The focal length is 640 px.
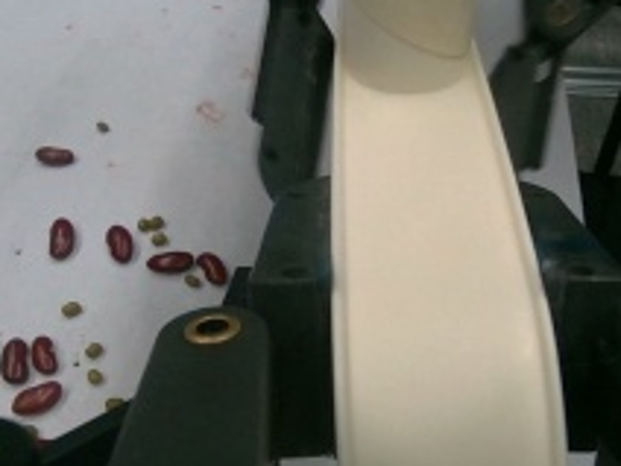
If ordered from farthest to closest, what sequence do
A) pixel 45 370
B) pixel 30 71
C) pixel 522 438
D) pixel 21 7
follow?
pixel 21 7
pixel 30 71
pixel 45 370
pixel 522 438

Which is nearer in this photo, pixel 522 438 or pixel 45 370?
pixel 522 438

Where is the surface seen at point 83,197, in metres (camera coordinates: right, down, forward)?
(-0.086, -0.013, 0.257)

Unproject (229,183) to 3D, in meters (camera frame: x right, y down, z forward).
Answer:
(-0.030, -0.019, 0.254)

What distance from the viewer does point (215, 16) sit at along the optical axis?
0.325m

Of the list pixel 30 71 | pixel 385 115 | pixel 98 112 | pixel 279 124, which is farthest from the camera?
pixel 30 71

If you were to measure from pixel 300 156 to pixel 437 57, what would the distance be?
0.173 ft

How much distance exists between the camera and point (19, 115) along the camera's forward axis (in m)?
0.292

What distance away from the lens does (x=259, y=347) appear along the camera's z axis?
7.3cm

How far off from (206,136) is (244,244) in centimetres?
6.1

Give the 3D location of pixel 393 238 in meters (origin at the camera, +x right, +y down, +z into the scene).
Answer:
(0.011, 0.001, 0.081)

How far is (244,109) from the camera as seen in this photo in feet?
0.919

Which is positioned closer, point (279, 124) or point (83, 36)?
point (279, 124)

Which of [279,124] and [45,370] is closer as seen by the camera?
[279,124]

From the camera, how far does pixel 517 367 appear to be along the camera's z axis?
0.069 metres

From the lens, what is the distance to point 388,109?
96 mm

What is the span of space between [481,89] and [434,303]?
0.129 feet

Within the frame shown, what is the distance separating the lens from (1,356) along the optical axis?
0.706 ft

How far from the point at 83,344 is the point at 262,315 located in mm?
154

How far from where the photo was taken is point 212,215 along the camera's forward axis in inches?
9.61

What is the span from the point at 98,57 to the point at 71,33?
26mm

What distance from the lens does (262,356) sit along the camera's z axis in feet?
0.234
